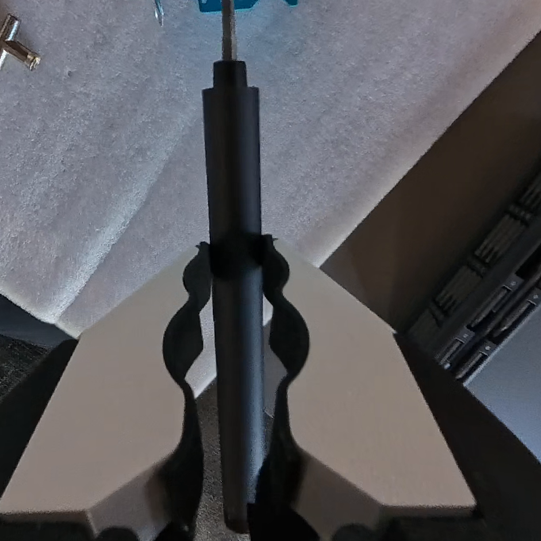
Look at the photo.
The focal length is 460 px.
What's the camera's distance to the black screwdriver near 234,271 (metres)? 0.142 metres
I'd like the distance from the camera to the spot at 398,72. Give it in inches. 9.8 inches
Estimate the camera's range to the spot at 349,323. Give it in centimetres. 10.0 centimetres
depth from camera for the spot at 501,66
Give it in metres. 0.252 metres
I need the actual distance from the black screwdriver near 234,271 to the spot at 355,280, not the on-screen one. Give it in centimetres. 17.0 centimetres
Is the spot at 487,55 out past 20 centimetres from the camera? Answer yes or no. yes
